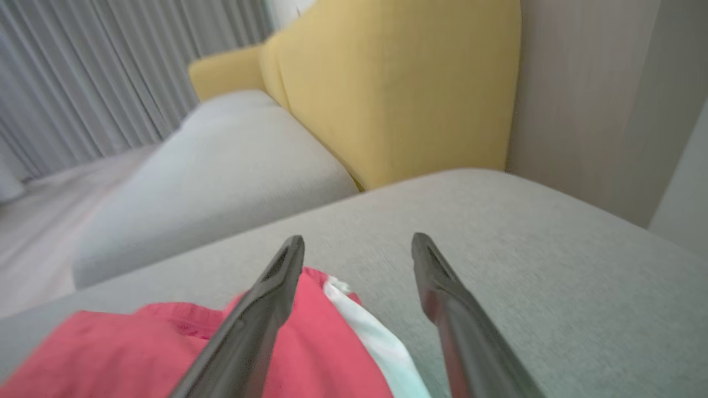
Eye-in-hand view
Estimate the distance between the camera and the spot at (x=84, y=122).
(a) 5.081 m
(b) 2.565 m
(b)
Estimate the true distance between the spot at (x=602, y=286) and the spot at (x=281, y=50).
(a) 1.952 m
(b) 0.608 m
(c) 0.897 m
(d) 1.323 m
(d)
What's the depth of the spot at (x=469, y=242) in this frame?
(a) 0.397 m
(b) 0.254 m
(b)
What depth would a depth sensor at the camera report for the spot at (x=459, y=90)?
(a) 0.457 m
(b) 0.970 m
(a)
